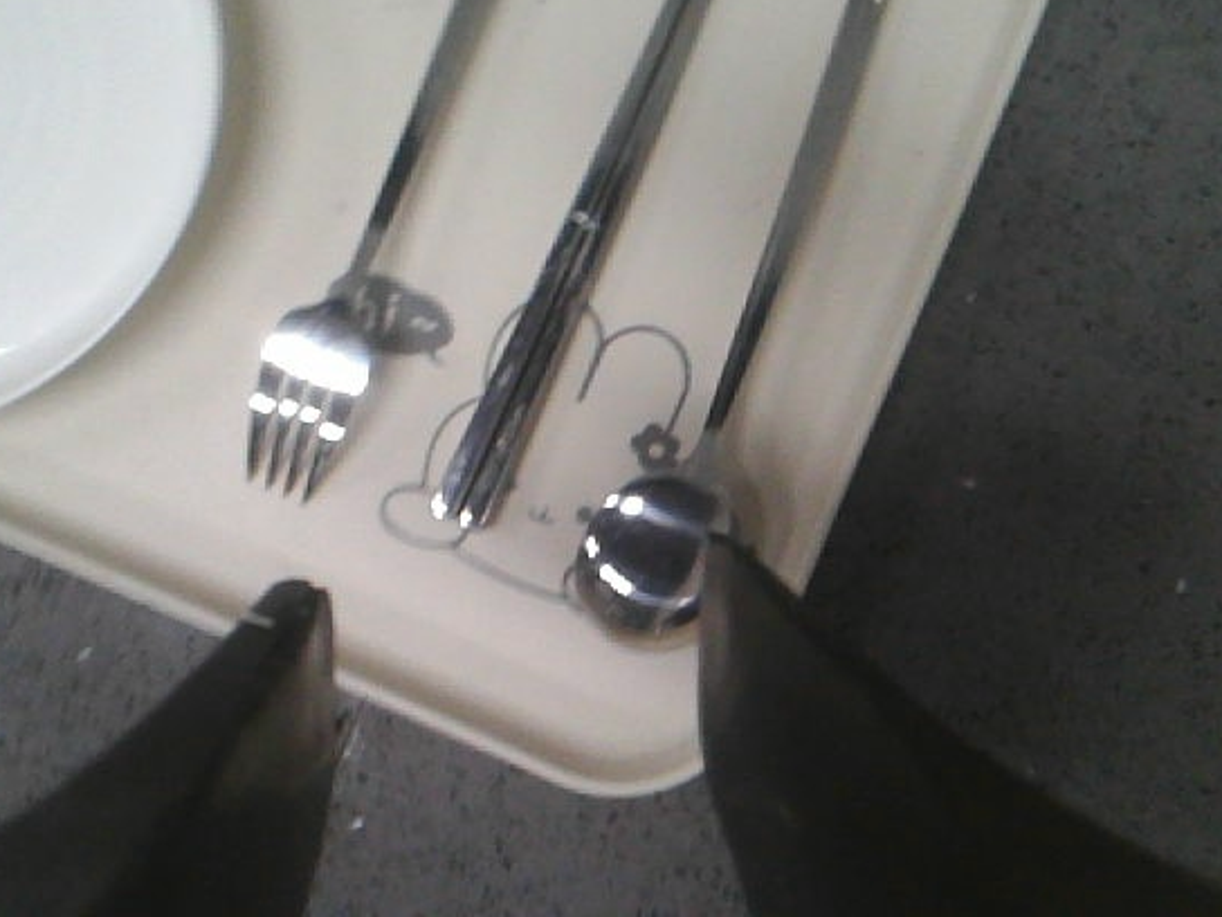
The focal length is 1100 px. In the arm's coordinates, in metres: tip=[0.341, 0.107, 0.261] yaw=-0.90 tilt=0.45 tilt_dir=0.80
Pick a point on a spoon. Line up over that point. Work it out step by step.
Spoon: pixel (636, 574)
Going straight down, the gripper lands at: (563, 538)
Offset right in the picture ≈ 0.017 m
Offset up in the picture ≈ -0.008 m
Picture right, in the arm's axes = (cos(yaw), sin(yaw)) = (cos(-0.90), sin(-0.90)) = (0.622, -0.783)
Picture up, in the arm's axes = (-sin(yaw), cos(yaw)) = (0.783, 0.622)
Move = offset right × picture right + offset up × picture up = 0.017 × (0.622, -0.783) + (-0.008) × (0.783, 0.622) = (0.004, -0.018) m
Goal = tip + move = (0.341, 0.107) + (0.004, -0.018) = (0.345, 0.089) m
Distance to move = √(0.004² + (-0.018)²) = 0.018 m
Lined up already (within 0.02 m)? 0.018 < 0.02, so yes
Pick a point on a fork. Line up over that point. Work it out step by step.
Fork: pixel (317, 353)
Going straight down, the gripper lands at: (563, 538)
Offset right in the picture ≈ -0.058 m
Offset up in the picture ≈ 0.045 m
Picture right, in the arm's axes = (cos(yaw), sin(yaw)) = (cos(-0.90), sin(-0.90)) = (0.622, -0.783)
Picture up, in the arm's axes = (-sin(yaw), cos(yaw)) = (0.783, 0.622)
Move = offset right × picture right + offset up × picture up = -0.058 × (0.622, -0.783) + 0.045 × (0.783, 0.622) = (-0.001, 0.073) m
Goal = tip + move = (0.341, 0.107) + (-0.001, 0.073) = (0.340, 0.180) m
Distance to move = √((-0.001)² + 0.073²) = 0.073 m
Lined up already (within 0.02 m)? 0.073 ≥ 0.02, so no
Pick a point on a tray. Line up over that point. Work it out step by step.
Tray: pixel (108, 473)
Going straight down, the gripper lands at: (563, 538)
Offset right in the picture ≈ -0.110 m
Offset up in the picture ≈ 0.017 m
Picture right, in the arm's axes = (cos(yaw), sin(yaw)) = (cos(-0.90), sin(-0.90)) = (0.622, -0.783)
Picture up, in the arm's axes = (-sin(yaw), cos(yaw)) = (0.783, 0.622)
Move = offset right × picture right + offset up × picture up = -0.110 × (0.622, -0.783) + 0.017 × (0.783, 0.622) = (-0.055, 0.097) m
Goal = tip + move = (0.341, 0.107) + (-0.055, 0.097) = (0.286, 0.204) m
Distance to move = √((-0.055)² + 0.097²) = 0.112 m
Lined up already (within 0.02 m)? 0.112 ≥ 0.02, so no
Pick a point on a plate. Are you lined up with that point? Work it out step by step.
Plate: pixel (7, 23)
Going straight down, the gripper lands at: (563, 538)
Offset right in the picture ≈ -0.132 m
Offset up in the picture ≈ 0.126 m
Picture right, in the arm's axes = (cos(yaw), sin(yaw)) = (cos(-0.90), sin(-0.90)) = (0.622, -0.783)
Picture up, in the arm's axes = (-sin(yaw), cos(yaw)) = (0.783, 0.622)
Move = offset right × picture right + offset up × picture up = -0.132 × (0.622, -0.783) + 0.126 × (0.783, 0.622) = (0.017, 0.182) m
Goal = tip + move = (0.341, 0.107) + (0.017, 0.182) = (0.358, 0.289) m
Distance to move = √(0.017² + 0.182²) = 0.183 m
Lined up (within 0.02 m)? 0.183 ≥ 0.02, so no
